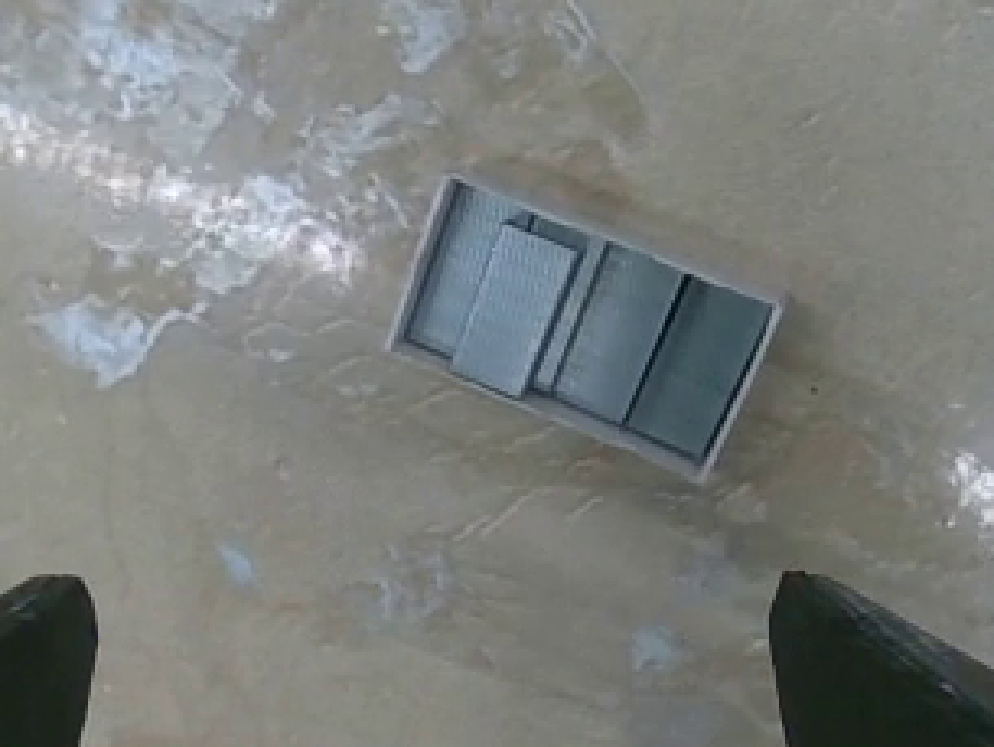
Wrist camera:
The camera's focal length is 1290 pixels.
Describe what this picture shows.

A grey rectangular tray with inner sections and a loose-looking flat piece resting in it lies at an angle on a worn, stained tan surface, with two dark gripper fingers at the bottom corners.

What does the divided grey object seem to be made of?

Probably grey plastic

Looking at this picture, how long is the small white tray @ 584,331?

approx. 5.5 centimeters

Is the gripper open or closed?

The gripper is open, with its two dark fingers set wide apart.

